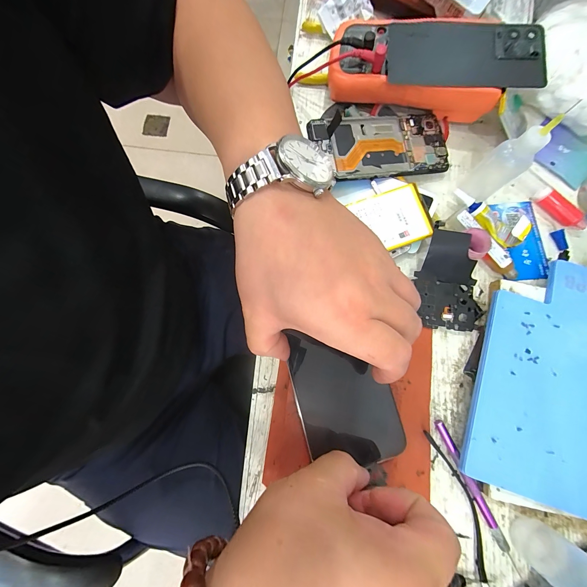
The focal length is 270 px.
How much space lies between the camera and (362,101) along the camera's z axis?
1.023ft

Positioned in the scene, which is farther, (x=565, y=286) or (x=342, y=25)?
(x=342, y=25)

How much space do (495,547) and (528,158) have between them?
1.133 feet

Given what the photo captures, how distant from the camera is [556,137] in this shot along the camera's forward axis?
1.028 feet

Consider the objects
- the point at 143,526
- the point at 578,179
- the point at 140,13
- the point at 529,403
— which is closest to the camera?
the point at 140,13

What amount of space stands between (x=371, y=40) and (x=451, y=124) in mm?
136

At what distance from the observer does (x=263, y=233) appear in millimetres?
151

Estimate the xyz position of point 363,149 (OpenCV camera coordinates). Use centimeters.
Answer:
(7.7, -15.7, 29.1)

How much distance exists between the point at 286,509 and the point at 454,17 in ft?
1.53

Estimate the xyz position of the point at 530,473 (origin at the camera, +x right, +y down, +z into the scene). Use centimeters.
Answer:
(19.9, 15.2, 22.5)

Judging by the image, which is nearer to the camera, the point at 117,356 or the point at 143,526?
the point at 117,356

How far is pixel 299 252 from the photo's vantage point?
0.15m

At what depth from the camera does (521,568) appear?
233mm

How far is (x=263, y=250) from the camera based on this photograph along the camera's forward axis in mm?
152

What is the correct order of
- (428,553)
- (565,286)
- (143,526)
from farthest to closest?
1. (143,526)
2. (565,286)
3. (428,553)

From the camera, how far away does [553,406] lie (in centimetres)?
23.7

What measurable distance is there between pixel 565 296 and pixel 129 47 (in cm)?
42.4

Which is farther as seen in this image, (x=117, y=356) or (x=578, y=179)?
(x=578, y=179)

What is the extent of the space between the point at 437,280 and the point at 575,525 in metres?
0.25

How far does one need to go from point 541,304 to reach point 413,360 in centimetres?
13.2

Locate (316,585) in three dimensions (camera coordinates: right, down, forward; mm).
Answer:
(10, 126, 115)

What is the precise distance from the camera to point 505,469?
0.23 m

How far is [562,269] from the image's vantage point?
26.5 cm
